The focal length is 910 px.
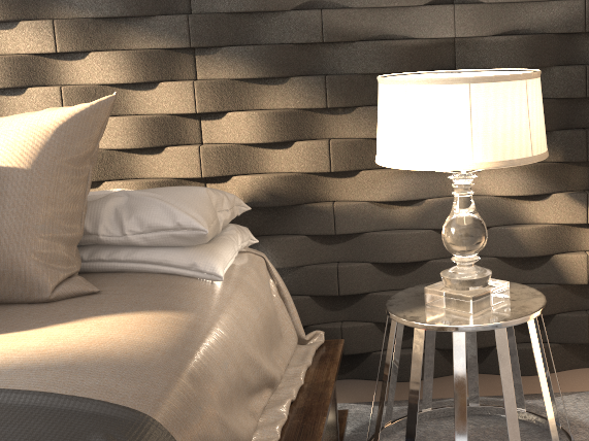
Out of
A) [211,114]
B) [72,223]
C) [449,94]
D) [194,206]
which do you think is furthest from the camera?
[211,114]

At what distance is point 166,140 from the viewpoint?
2.90m

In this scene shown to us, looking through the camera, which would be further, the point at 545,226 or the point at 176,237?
the point at 545,226

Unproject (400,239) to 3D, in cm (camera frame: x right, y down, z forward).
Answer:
(33, 6, 284)

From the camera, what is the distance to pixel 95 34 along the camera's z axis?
2.86 m

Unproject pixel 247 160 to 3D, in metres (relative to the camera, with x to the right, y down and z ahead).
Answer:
(-0.14, -0.19, 2.89)

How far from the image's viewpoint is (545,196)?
9.15 feet

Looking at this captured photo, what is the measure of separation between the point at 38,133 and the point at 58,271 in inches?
13.6

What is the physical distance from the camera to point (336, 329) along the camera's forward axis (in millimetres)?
2935

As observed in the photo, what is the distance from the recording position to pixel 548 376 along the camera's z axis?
2.61 m

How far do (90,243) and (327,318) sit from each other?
82cm

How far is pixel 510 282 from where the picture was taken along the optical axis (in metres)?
2.63

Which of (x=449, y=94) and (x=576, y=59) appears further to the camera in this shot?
(x=576, y=59)

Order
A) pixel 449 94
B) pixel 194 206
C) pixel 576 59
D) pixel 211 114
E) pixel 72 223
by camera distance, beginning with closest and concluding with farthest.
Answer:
pixel 449 94
pixel 72 223
pixel 194 206
pixel 576 59
pixel 211 114

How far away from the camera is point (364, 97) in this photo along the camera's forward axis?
2796 mm

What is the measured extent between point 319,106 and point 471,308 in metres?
0.83

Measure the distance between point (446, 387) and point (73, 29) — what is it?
1635 mm

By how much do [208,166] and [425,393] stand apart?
38.5 inches

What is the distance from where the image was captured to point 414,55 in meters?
2.74

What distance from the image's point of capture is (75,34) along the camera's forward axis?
2.85 meters

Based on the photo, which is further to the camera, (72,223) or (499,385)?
(499,385)

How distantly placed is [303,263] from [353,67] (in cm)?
64

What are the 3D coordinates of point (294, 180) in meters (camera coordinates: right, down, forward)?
(0.00, -0.12, 2.87)
